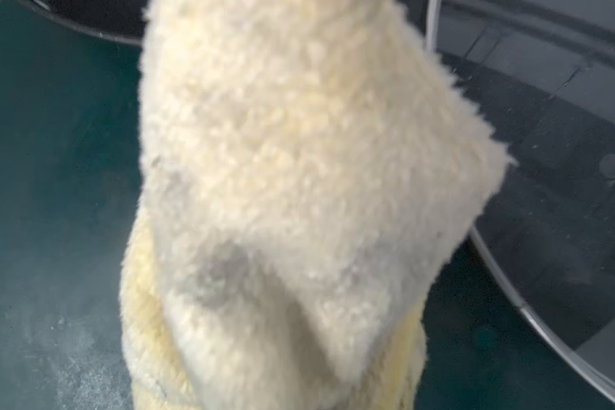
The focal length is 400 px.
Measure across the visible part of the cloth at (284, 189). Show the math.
Actual size ≈ 5.6 cm
Edges: (142, 172), (477, 214)
Size in pixels = sqrt((477 - 142)^2 + (214 - 172)^2) = 338 px
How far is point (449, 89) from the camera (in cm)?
6.2
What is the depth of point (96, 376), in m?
0.243
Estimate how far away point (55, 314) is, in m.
0.250
